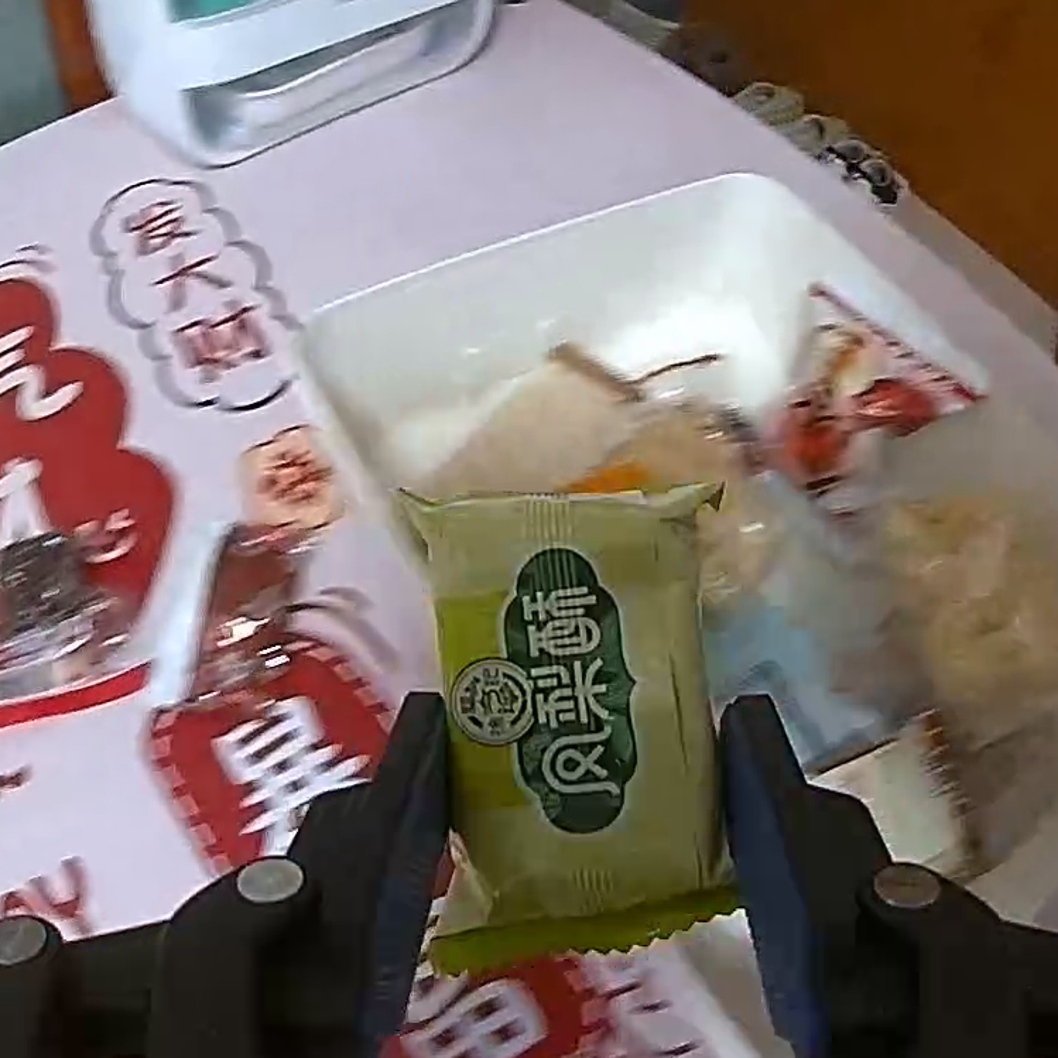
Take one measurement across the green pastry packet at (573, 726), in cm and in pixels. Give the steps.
Physical size: about 3.4 cm
Edges: (449, 732), (710, 721)
Apparent size = sqrt((710 - 449)^2 + (732 - 721)^2) = 261 px
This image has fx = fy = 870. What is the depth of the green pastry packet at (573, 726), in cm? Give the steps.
Depth = focal length * physical size / apparent size = 870 * 3.4 / 261 = 11.3 cm
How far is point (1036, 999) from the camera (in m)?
0.06
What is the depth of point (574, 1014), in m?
0.27
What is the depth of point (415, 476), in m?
0.38
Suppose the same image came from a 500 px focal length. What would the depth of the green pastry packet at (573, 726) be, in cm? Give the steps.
Depth = focal length * physical size / apparent size = 500 * 3.4 / 261 = 6.5 cm
